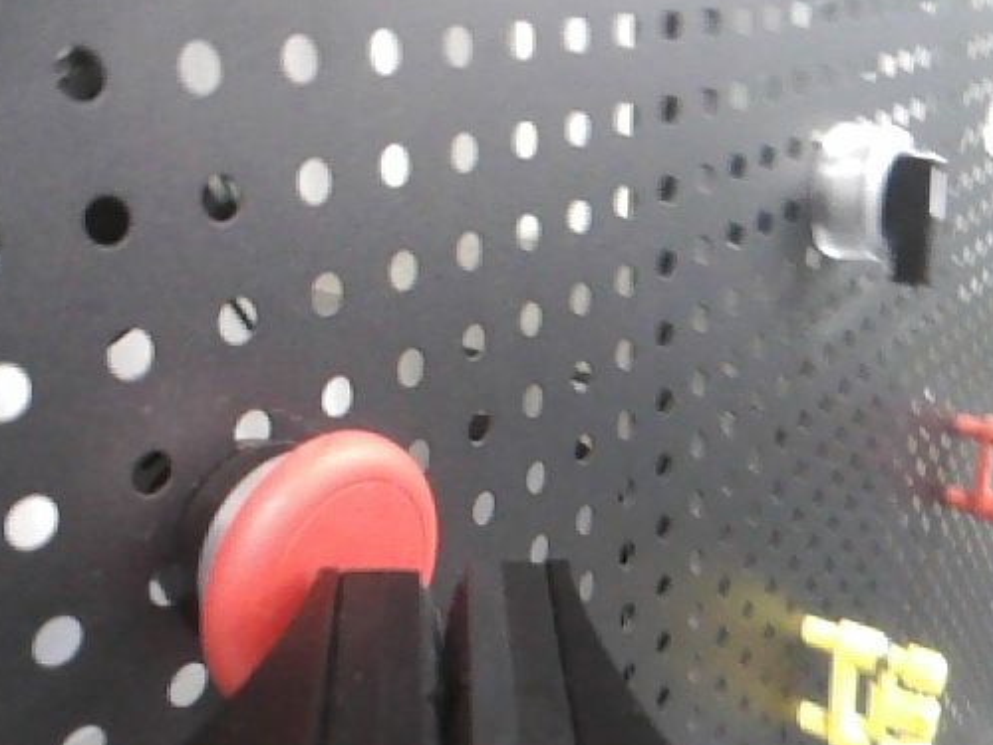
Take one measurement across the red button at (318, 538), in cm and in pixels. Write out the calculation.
True size ≈ 3.4 cm
Opposite edges: (200, 605), (426, 478)
Size in the image = sqrt((426 - 200)^2 + (605 - 478)^2) = 259 px
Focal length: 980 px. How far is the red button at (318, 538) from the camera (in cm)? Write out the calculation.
Depth = focal length * true size / size in the image = 980 * 3.4 / 259 = 12.9 cm
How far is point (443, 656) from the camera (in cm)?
9.8
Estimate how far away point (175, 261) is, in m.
0.126
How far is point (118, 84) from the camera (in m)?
0.116
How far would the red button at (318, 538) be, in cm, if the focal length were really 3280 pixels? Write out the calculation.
Depth = focal length * true size / size in the image = 3280 * 3.4 / 259 = 43.1 cm
